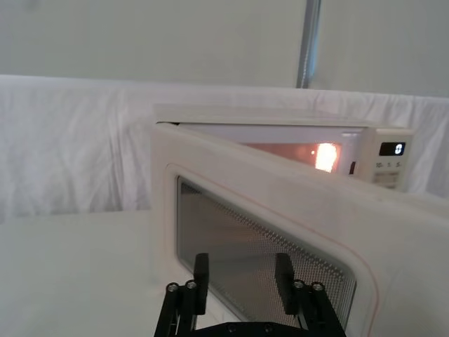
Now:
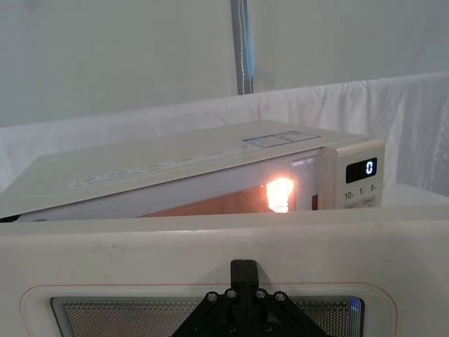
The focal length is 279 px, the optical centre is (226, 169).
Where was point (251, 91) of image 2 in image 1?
[307, 89]
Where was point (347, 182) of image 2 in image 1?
[380, 154]
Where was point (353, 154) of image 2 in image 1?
[388, 135]
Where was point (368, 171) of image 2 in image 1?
[397, 151]
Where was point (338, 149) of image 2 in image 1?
[377, 130]
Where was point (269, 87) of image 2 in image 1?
[324, 88]
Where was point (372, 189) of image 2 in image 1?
[398, 165]
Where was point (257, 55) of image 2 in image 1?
[319, 58]
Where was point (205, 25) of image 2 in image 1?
[280, 26]
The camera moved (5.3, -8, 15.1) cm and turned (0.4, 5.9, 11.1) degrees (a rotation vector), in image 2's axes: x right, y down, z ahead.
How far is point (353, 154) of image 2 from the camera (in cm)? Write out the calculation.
Same point in image 1: (388, 135)
Lens distortion: small
Without the rotation = (388, 135) rotated by (-0.4, -5.9, -11.1) degrees = (343, 112)
Parallax in y = 112 - 154 = -42 px
Pixels from centre = 112 - 169 = -57 px
Depth = (focal length × move down - pixels from centre × move ahead) / parallax = (279 × (-8) - (-57) × 15.1) / (-42) = (-2232 - (-860.7)) / (-42) = -1371.3 / (-42) = 32.6 cm
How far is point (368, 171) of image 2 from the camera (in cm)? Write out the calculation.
Same point in image 1: (397, 151)
Lens distortion: small
Without the rotation = (397, 151) rotated by (-0.4, -5.9, -11.1) degrees = (354, 126)
Parallax in y = 126 - 171 = -45 px
Pixels from centre = 126 - 169 = -43 px
Depth = (focal length × move down - pixels from centre × move ahead) / parallax = (279 × (-8) - (-43) × 15.1) / (-45) = (-2232 - (-649.3)) / (-45) = -1582.7 / (-45) = 35.2 cm
